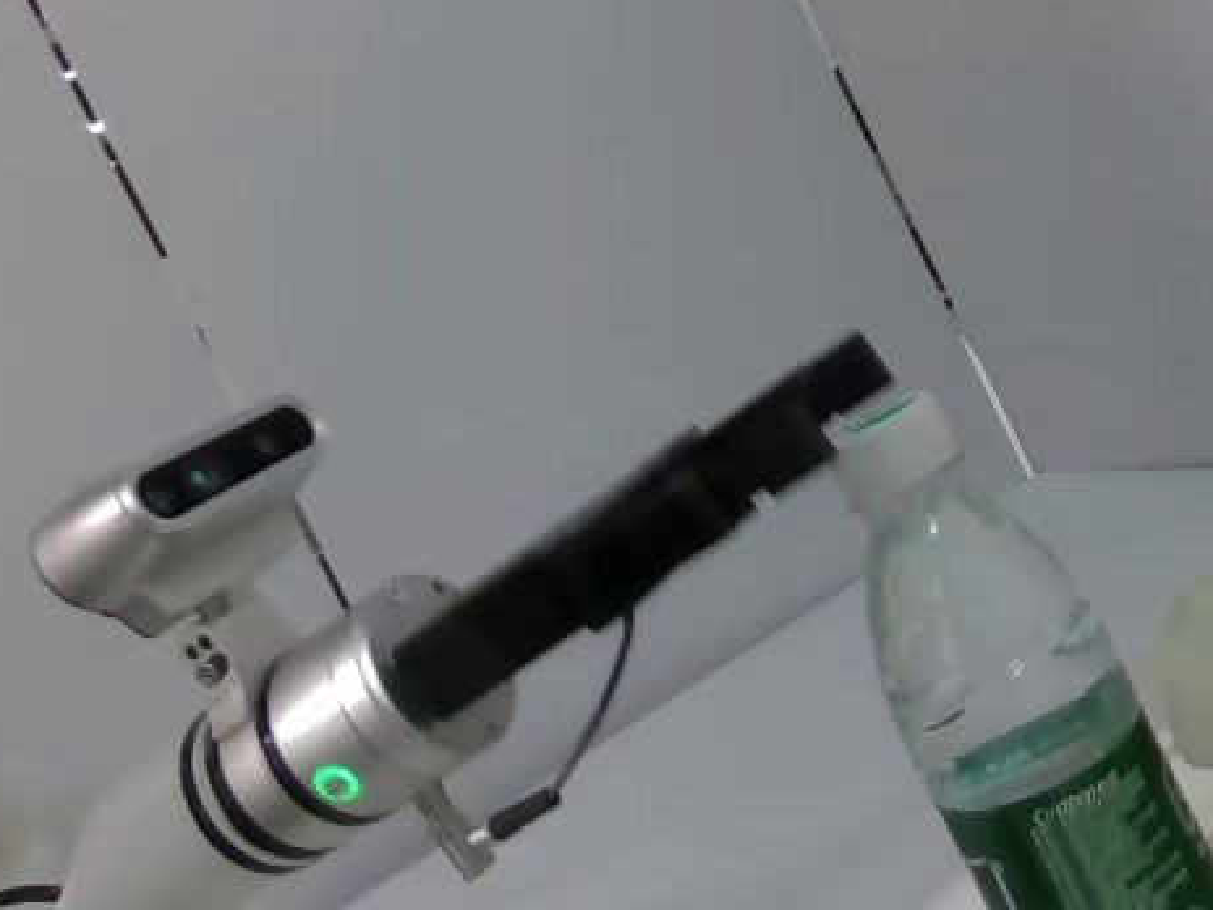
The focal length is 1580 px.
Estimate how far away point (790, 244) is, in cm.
96.2
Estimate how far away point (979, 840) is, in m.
0.402
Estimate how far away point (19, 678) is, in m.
0.795
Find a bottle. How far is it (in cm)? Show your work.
Position in the image: (1007, 689)
Opposite edges: (901, 729), (1103, 631)
Size in pixels = √((1103 - 901)² + (729 - 631)²) = 225 px
Actual size ≈ 5.8 cm
Depth = focal length × actual size / size in pixels = 1580 × 5.8 / 225 = 40.7 cm
